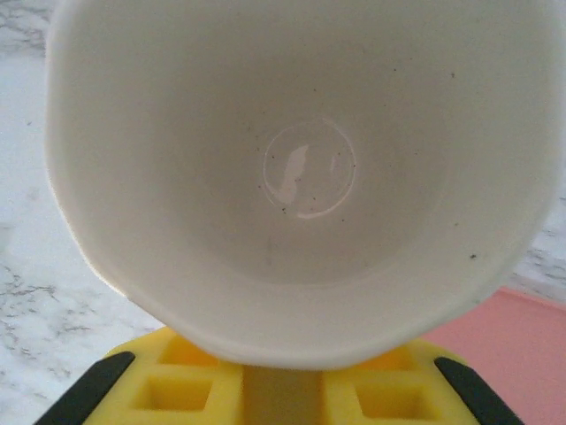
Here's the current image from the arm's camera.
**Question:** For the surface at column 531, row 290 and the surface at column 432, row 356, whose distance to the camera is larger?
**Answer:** the surface at column 531, row 290

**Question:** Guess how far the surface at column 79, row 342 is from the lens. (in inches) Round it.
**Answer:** about 9 inches

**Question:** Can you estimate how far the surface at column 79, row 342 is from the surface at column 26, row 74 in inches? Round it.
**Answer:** about 7 inches

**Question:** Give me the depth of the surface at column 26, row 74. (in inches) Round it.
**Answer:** about 9 inches

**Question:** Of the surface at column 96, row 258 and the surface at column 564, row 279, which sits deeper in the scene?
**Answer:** the surface at column 564, row 279

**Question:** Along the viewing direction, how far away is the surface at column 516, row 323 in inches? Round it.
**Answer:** about 9 inches

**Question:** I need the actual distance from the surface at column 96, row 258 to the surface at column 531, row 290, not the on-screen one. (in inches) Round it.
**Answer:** about 11 inches

